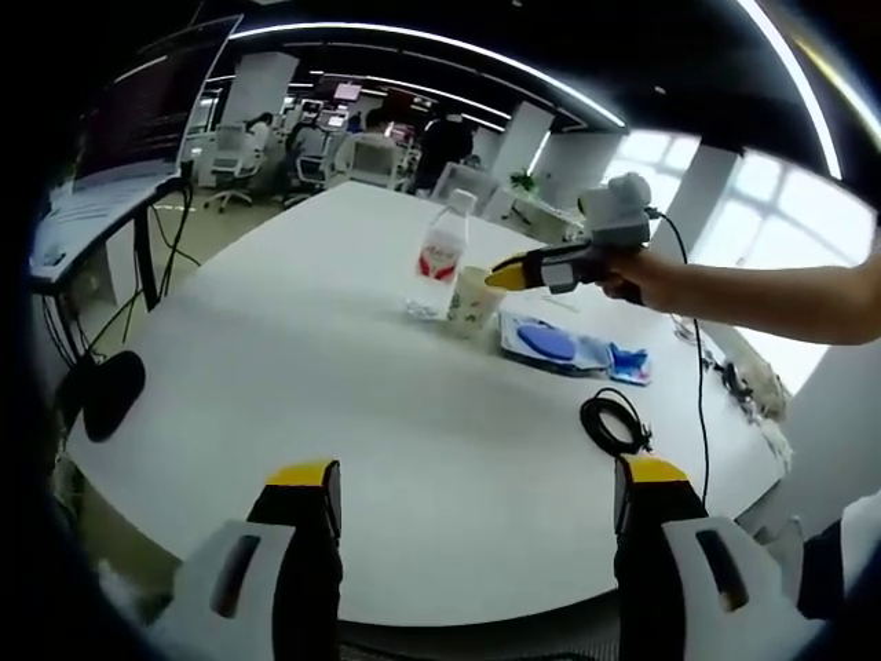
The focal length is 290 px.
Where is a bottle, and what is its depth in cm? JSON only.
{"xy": [445, 241], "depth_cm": 33.3}
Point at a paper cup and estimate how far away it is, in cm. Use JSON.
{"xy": [475, 302], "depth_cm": 36.7}
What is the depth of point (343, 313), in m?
0.344
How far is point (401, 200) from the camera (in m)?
0.899
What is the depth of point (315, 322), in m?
0.310
